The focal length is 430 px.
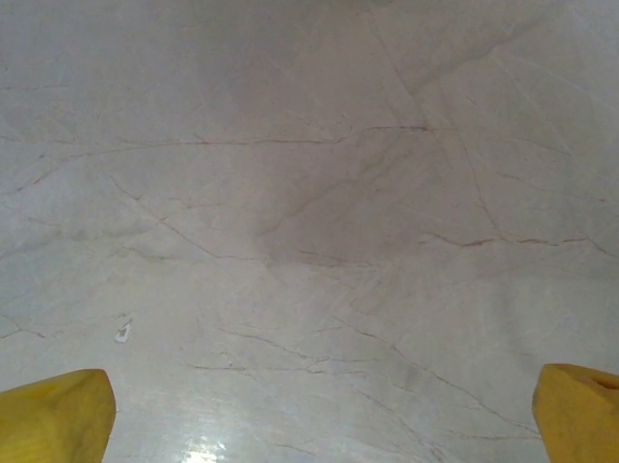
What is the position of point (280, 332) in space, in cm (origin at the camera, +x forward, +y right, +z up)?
(18.5, -1.3, -4.4)

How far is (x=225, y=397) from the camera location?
0.186 meters

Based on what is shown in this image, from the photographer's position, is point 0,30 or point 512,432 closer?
point 512,432

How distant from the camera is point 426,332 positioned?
0.180 m

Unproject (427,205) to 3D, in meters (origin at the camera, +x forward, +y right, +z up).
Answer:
(0.181, 0.050, 0.011)

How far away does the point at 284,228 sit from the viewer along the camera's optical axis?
0.609 feet

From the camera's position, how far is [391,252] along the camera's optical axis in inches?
7.17

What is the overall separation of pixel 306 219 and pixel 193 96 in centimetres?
7.5

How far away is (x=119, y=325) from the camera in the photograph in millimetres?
190

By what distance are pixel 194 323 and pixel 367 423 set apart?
8.7 centimetres

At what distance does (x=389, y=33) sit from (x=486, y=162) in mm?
70

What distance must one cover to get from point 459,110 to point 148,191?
0.141 meters

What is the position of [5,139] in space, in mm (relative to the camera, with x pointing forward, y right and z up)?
(196, -140, 42)

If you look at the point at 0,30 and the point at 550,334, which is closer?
the point at 550,334

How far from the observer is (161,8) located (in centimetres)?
19.2

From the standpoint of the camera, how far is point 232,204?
188 millimetres

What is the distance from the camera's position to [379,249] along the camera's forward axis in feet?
0.599

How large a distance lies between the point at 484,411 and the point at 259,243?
0.120 m

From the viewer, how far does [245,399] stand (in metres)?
0.185

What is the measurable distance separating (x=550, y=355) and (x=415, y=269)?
0.067m
